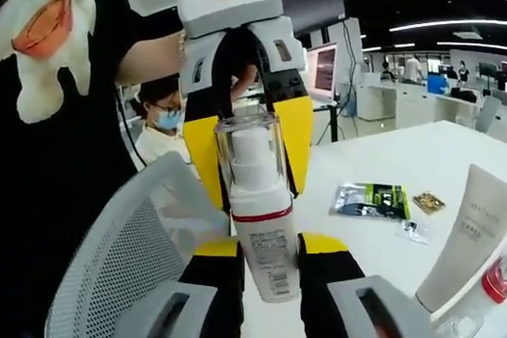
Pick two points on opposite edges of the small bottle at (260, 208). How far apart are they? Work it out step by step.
Real span ≈ 2.7 cm
Opposite edges: (231, 213), (291, 204)
Apparent span = sqrt((291 - 231)^2 + (213 - 204)^2) = 61 px
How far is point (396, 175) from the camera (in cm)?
42.2
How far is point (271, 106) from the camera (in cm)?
10.3
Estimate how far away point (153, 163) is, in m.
0.262
